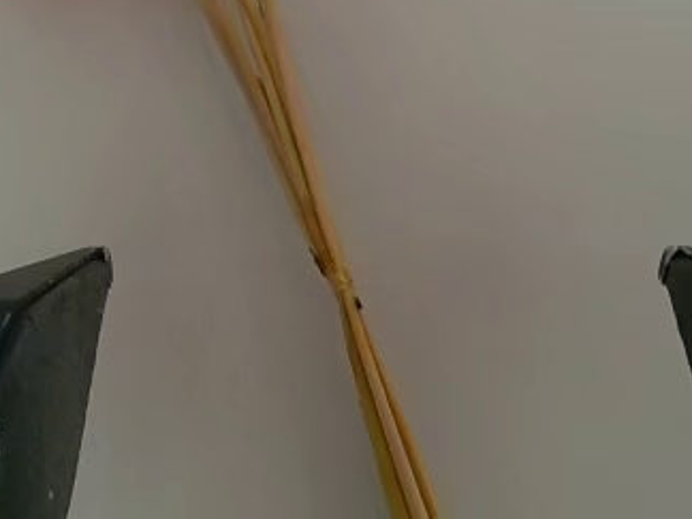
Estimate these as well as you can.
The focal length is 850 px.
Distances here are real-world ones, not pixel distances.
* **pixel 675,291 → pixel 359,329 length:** 6.8 cm.
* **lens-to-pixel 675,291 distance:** 10.2 cm.
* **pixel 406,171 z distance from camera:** 16.9 cm.
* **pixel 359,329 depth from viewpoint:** 15.9 cm.
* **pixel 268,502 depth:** 15.0 cm.
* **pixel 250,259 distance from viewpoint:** 16.1 cm.
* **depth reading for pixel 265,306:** 15.8 cm.
